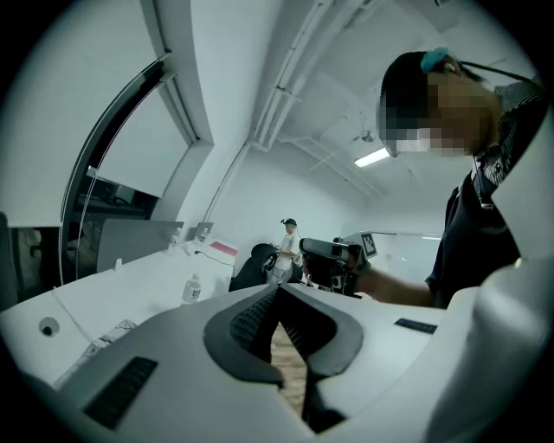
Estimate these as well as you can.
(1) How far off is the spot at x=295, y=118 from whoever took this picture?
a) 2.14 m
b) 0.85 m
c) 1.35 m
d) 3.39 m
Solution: a)
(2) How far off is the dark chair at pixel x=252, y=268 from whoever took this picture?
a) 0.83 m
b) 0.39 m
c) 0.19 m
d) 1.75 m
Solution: a)
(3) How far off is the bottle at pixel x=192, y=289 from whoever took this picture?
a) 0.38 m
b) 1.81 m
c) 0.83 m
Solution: a)
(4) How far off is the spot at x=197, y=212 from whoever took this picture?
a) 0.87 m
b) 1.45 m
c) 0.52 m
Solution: b)
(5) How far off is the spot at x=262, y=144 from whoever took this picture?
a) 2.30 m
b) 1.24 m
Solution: a)
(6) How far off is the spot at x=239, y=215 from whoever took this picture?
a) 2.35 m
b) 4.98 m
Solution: a)
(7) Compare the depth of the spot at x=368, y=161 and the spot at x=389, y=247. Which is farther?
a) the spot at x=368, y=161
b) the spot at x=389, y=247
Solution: b)
